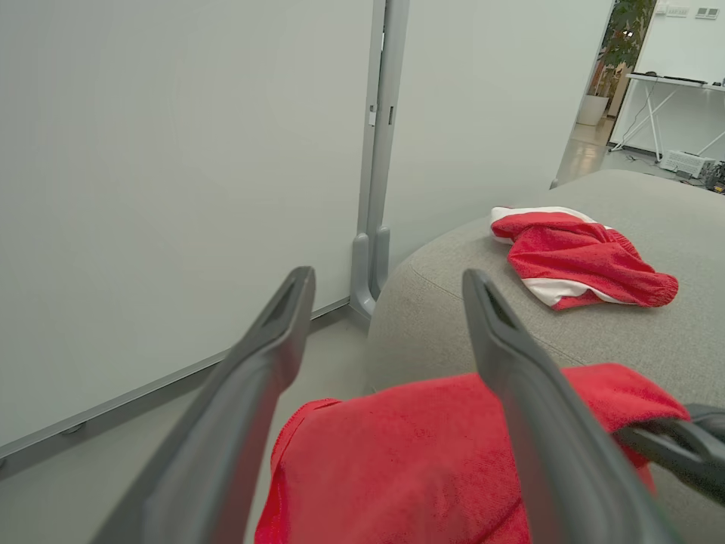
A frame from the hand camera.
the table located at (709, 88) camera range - 105.8 inches
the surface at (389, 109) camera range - 27.8 inches
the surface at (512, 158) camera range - 43.2 inches
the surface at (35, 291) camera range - 17.6 inches
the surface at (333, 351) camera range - 32.4 inches
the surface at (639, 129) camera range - 129.1 inches
